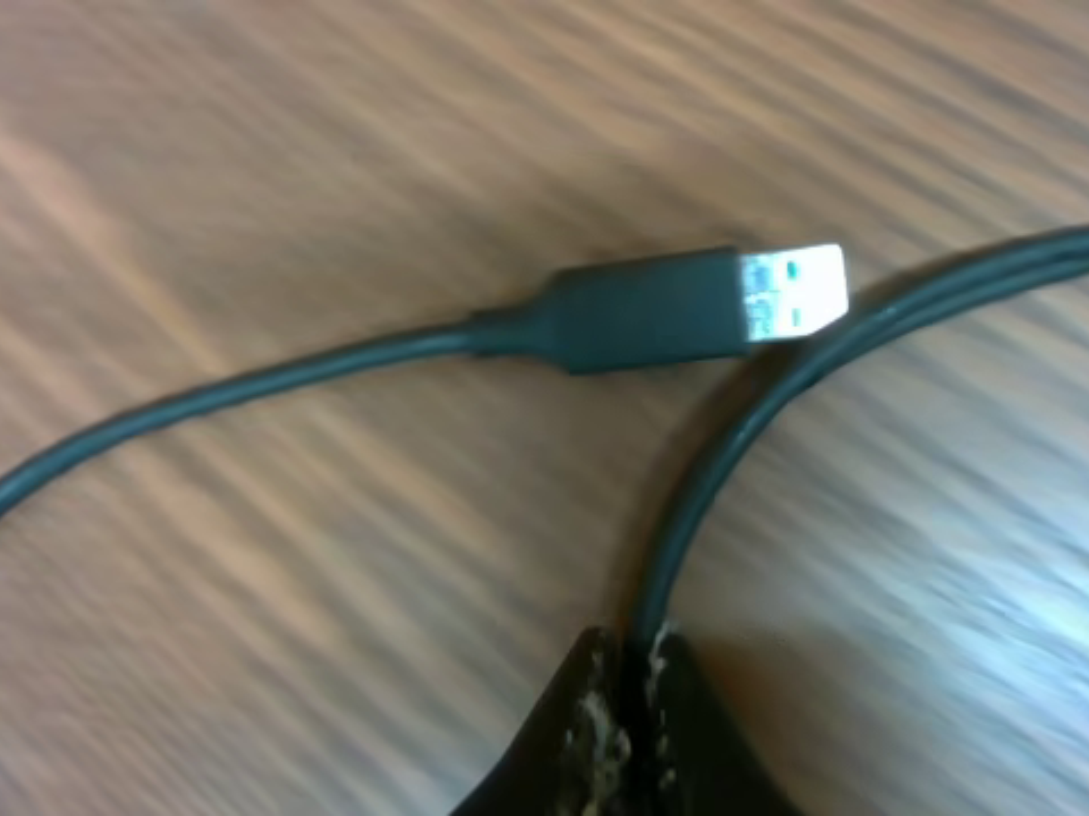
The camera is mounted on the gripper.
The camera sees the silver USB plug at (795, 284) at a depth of 9.8 cm.
